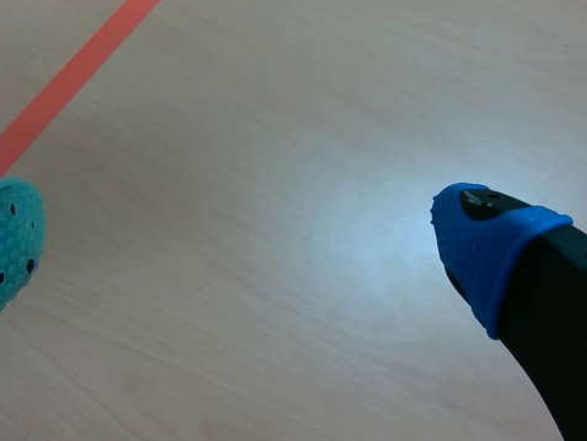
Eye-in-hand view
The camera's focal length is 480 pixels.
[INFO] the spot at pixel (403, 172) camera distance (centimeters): 31.4
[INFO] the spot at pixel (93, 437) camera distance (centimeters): 24.5
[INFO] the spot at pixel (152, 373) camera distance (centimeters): 25.8
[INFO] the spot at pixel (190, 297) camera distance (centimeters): 27.3
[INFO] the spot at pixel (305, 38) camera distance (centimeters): 33.9
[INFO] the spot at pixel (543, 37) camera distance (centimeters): 36.4
